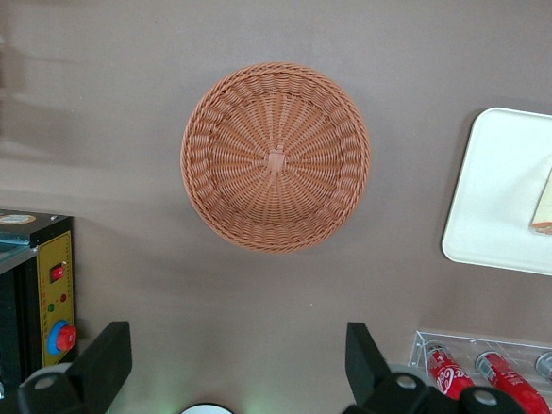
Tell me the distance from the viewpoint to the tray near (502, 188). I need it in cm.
62.8 cm

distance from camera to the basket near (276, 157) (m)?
0.610 m

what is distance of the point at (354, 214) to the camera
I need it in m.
0.642 m

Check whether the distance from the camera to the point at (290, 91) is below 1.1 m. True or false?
true

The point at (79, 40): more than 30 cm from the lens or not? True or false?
true

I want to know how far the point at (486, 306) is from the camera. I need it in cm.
67.7 cm

